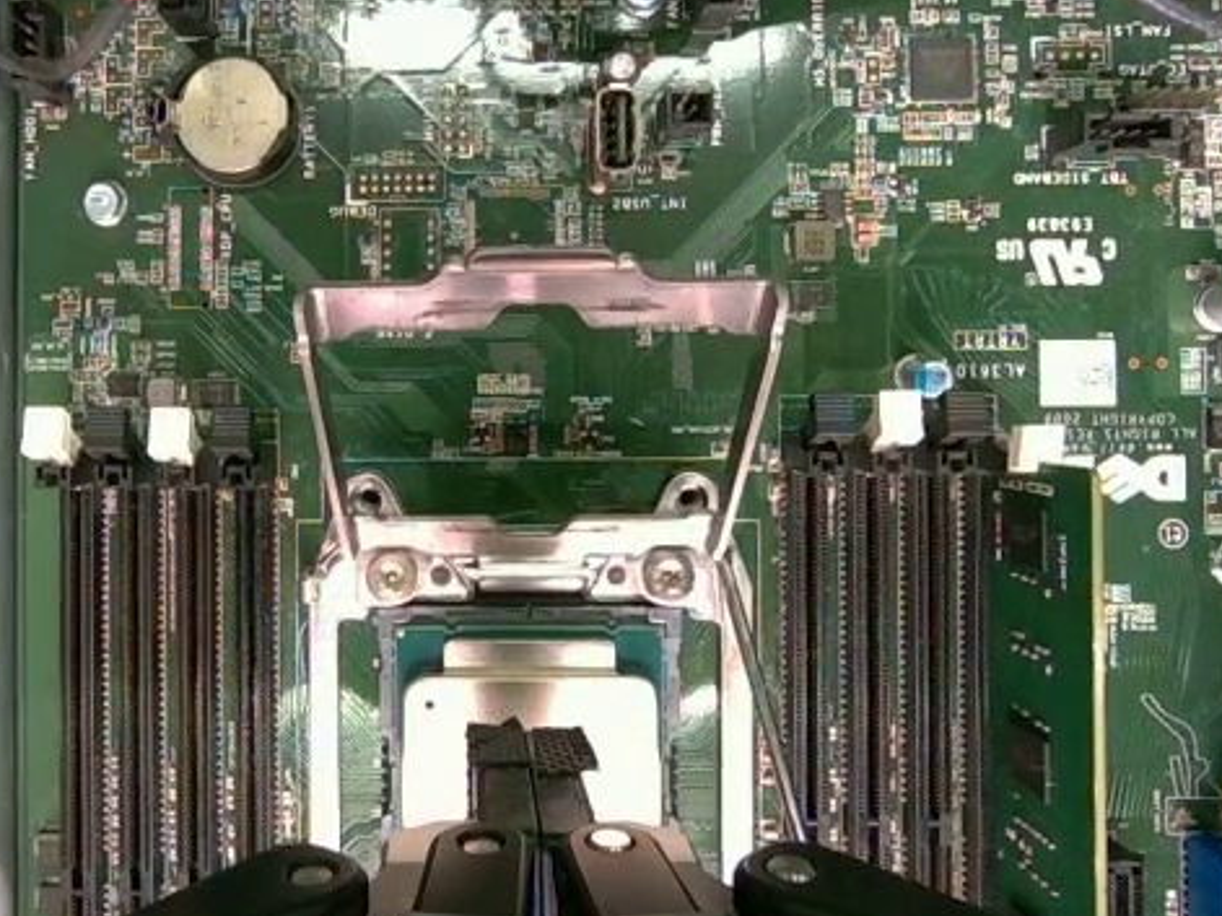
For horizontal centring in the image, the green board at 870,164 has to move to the left.
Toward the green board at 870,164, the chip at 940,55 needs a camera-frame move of 0.5 in to the left, 0.7 in down and 0.0 in forward.
